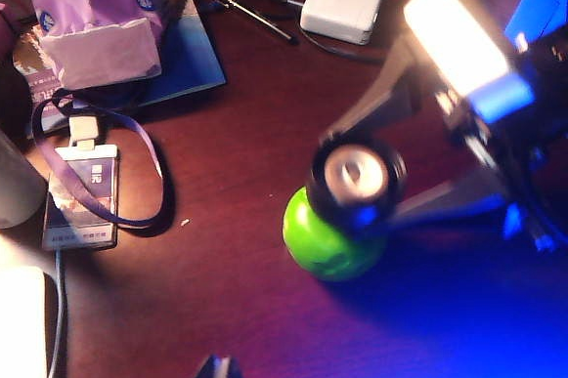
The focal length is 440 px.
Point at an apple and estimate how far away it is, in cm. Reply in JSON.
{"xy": [328, 241], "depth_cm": 31.0}
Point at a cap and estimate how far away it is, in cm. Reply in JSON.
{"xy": [356, 179], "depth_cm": 28.4}
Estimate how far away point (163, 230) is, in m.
0.399
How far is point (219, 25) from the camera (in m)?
0.520
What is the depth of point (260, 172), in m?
0.425
